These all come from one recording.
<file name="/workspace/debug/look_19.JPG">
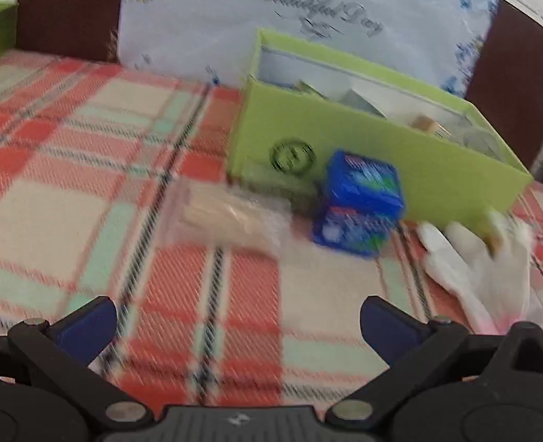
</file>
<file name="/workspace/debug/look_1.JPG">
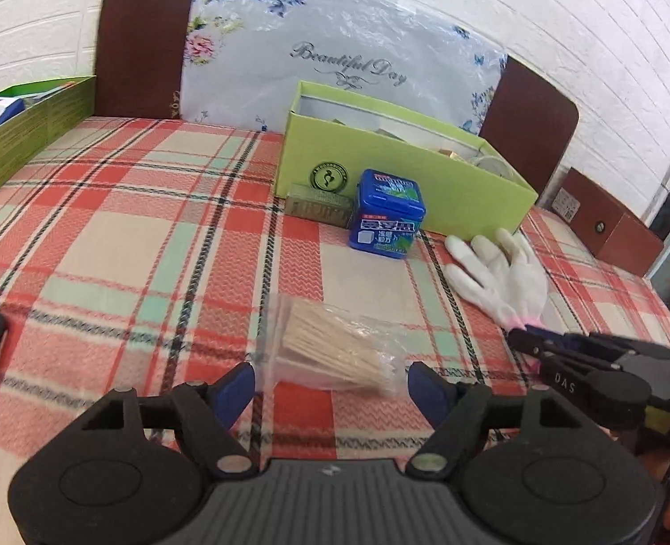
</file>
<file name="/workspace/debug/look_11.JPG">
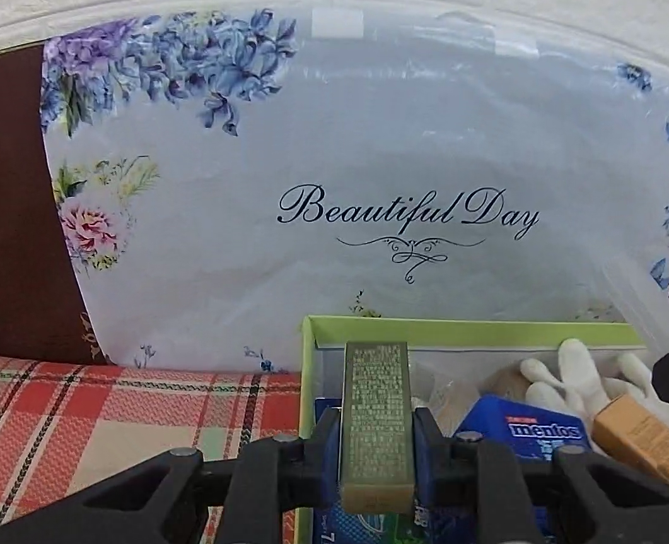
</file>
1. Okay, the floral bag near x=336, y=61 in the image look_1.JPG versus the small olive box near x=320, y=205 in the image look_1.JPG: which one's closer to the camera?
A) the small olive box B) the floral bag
A
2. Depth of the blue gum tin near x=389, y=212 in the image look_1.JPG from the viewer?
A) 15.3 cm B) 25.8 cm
B
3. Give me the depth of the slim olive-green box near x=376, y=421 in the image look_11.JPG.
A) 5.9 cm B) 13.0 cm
B
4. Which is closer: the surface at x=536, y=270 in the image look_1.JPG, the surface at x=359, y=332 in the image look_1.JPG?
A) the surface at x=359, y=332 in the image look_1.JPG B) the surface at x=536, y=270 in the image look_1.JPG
A
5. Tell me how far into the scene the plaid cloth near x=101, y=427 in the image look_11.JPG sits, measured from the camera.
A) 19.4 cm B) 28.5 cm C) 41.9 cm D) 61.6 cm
B
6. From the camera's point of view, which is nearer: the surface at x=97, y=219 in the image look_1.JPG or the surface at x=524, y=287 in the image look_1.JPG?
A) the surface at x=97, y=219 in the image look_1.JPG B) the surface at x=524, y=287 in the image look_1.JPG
A
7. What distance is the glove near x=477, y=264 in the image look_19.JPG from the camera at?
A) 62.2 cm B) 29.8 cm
B
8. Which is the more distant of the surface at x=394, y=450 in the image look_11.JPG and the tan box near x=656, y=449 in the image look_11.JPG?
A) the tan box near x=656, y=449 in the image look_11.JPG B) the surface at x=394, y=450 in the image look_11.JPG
A
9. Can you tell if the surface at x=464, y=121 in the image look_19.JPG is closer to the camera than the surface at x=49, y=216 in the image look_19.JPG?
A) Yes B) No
B
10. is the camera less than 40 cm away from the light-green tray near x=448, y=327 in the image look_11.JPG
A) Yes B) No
A
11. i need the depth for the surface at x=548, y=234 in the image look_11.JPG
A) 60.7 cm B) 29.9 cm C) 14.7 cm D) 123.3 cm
B
